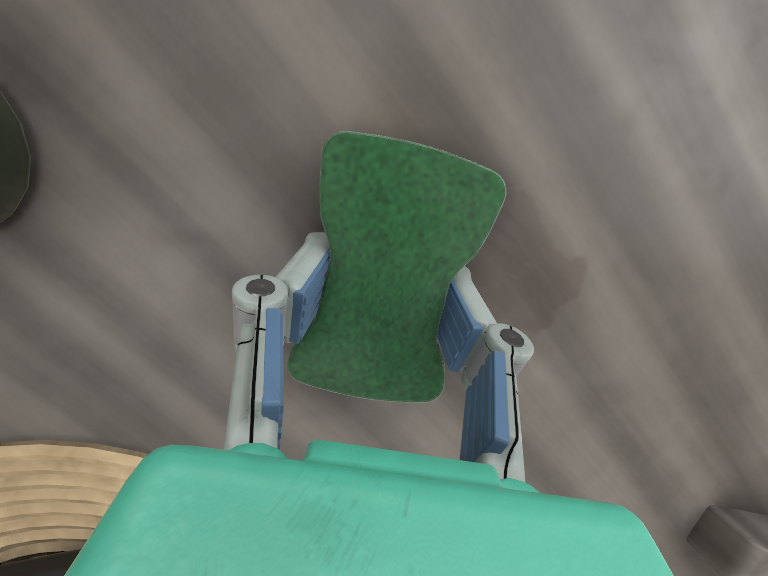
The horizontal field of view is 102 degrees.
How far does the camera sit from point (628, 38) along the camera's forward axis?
127 millimetres

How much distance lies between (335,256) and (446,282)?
0.042 meters

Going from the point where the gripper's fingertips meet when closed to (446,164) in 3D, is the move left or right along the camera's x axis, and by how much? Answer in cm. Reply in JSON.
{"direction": "right", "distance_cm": 2.1}

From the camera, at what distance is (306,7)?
11.7 cm

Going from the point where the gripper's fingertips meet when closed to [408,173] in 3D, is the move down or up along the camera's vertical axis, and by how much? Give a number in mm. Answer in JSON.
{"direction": "up", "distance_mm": 37}

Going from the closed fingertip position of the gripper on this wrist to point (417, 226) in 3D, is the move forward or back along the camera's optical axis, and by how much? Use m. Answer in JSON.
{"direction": "back", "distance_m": 0.018}

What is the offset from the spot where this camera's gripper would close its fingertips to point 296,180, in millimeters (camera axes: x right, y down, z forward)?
(-38, -44, 6)

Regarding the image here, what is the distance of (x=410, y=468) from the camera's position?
4.8cm

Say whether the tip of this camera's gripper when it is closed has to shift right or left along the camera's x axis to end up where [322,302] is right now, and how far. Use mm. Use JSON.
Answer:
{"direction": "left", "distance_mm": 23}

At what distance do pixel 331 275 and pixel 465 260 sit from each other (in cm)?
4.9

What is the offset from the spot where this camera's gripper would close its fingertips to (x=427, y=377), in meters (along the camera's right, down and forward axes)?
(0.017, 0.038, -0.002)

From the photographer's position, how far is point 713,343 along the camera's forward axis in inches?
6.59

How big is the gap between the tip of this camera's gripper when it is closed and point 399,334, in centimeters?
2.2

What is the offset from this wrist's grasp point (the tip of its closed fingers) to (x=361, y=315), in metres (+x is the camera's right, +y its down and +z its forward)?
(-0.009, 0.012, -0.011)

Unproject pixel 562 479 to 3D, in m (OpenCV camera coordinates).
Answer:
(0.107, 0.114, 0.186)

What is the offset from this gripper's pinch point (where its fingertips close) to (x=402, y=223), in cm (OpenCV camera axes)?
(0.6, -2.1, -1.9)

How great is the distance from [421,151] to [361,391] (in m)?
0.092

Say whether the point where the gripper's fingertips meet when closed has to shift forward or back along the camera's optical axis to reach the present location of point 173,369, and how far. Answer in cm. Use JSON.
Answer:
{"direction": "forward", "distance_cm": 2.4}

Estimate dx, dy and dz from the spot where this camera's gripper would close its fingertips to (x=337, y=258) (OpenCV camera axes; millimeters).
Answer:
(-17, -9, -17)

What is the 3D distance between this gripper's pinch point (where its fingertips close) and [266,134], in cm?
7.8
